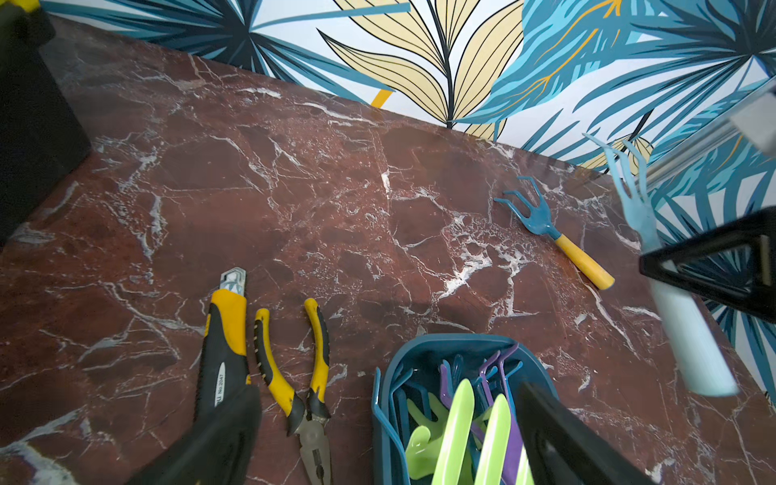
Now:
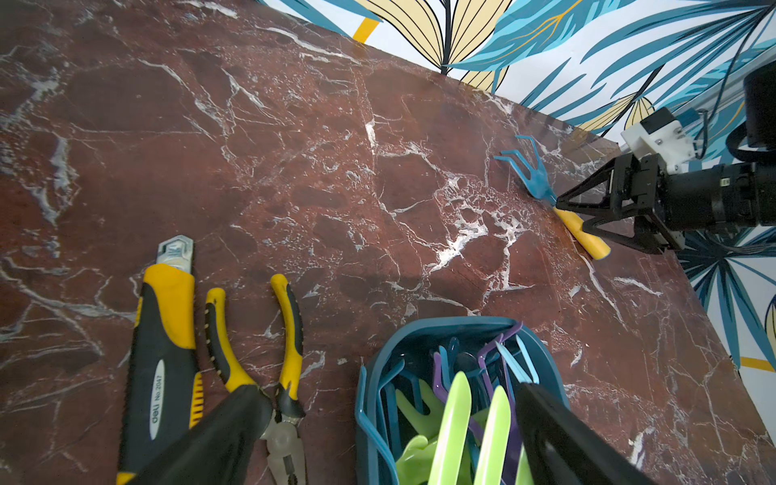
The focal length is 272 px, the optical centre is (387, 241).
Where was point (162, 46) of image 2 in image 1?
[226, 124]
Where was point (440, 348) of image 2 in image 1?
[444, 362]
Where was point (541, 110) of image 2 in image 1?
[542, 153]
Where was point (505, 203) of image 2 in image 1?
[508, 237]
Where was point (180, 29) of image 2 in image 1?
[239, 110]
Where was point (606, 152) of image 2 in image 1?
[611, 188]
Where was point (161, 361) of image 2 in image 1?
[223, 364]
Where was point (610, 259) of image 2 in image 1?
[617, 289]
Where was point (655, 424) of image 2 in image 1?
[675, 456]
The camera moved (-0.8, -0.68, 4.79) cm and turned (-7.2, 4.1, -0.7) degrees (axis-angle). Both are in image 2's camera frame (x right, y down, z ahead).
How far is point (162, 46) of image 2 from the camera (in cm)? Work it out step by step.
In image 1: (226, 124)
Lens distortion: small, but non-square pixels can throw off triangulation
Depth by eye ≈ 26.4 cm
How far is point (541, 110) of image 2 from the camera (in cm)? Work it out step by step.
In image 1: (542, 153)
Lens distortion: small, but non-square pixels can throw off triangulation
Depth by eye ≈ 54.5 cm
